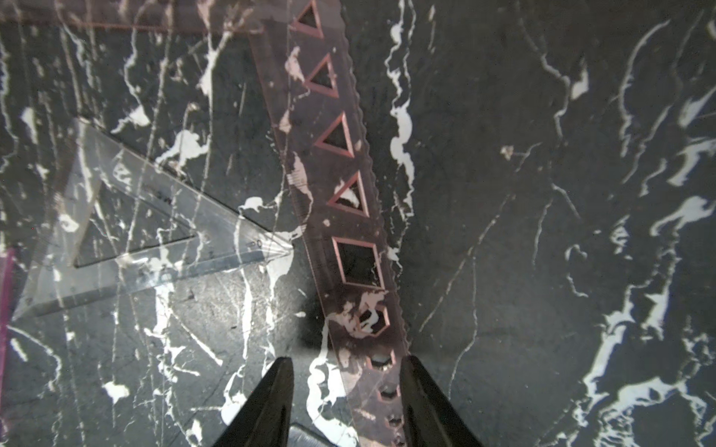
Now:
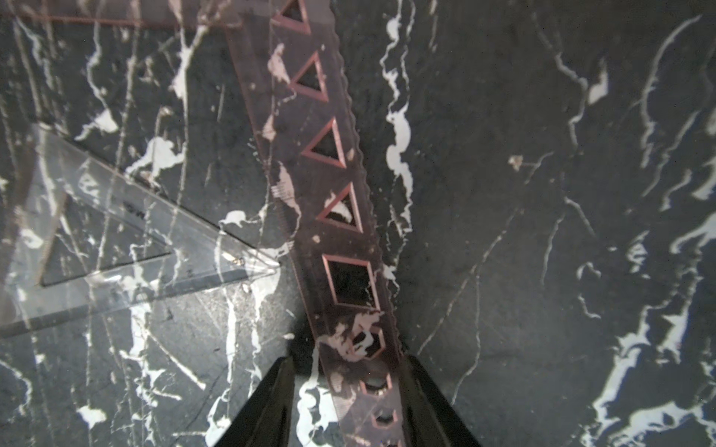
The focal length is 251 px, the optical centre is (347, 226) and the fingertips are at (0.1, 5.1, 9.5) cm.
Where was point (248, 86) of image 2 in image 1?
[267, 85]
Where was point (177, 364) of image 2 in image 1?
[197, 341]
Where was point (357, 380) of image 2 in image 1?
[363, 356]
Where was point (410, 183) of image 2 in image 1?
[412, 171]
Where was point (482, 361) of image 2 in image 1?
[479, 338]
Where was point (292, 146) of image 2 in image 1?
[306, 138]
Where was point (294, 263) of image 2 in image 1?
[306, 245]
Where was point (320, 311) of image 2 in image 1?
[330, 290]
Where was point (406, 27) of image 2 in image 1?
[408, 31]
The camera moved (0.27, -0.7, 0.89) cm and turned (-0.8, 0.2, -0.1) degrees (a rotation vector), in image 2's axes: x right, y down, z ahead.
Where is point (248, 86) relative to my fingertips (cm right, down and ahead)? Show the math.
Same point in image 1: (267, 85)
Lens distortion: small
Without the rotation = (267, 85) rotated by (0.8, -0.2, 0.1) degrees = (266, 80)
Parallax in x = 266 - 248 = 18 px
Pixels from centre = 266 - 347 = -81 px
Depth = (focal length × move right - pixels from centre × move ahead) / parallax = (251 × 0.27 - (-81) × 0.89) / 18 = (67.77 - (-72.09)) / 18 = 139.86 / 18 = 7.8 cm
Right of the camera ≈ -3.1 cm
Down from the camera ≈ -4.0 cm
Offset = (right, down, depth) - fingertips = (-3.1, -4.0, 7.8) - (0.1, 5.1, 9.5) = (-3.2, -9.1, -1.7) cm
Would the fingertips close on that exact spot? no
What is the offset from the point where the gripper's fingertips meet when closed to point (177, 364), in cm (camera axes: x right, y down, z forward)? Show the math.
Same point in image 1: (197, 341)
Lens distortion: small
Without the rotation = (197, 341) rotated by (0.8, -0.2, 0.1) degrees = (197, 337)
Parallax in y = 337 - 364 = -27 px
Pixels from centre = 337 - 226 = 111 px
Depth = (focal length × move down - pixels from centre × move ahead) / parallax = (251 × (-0.7) - 111 × 0.89) / (-27) = (-175.7 - 98.79) / (-27) = -274.49 / (-27) = 10.2 cm
Right of the camera ≈ -6.9 cm
Down from the camera ≈ 5.2 cm
Offset = (right, down, depth) - fingertips = (-6.9, 5.2, 10.2) - (0.1, 5.1, 9.5) = (-7.0, 0.1, 0.7) cm
Would the fingertips close on that exact spot? no
